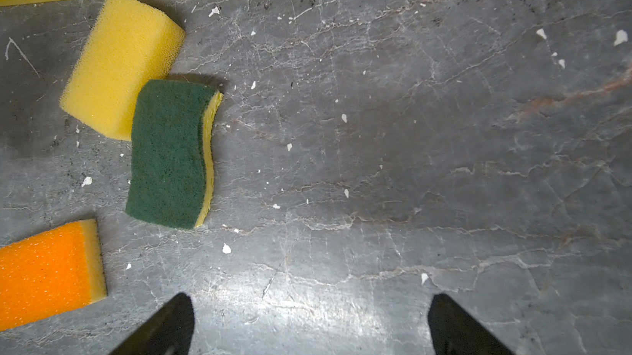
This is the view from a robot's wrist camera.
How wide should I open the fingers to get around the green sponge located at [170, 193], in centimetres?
6.7 centimetres
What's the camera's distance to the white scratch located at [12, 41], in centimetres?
29.1 centimetres
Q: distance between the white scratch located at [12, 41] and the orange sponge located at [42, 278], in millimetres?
253 millimetres
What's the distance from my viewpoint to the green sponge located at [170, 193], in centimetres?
20.7 centimetres
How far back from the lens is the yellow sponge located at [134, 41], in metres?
0.228 metres
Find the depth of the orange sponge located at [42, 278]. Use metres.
0.229 metres
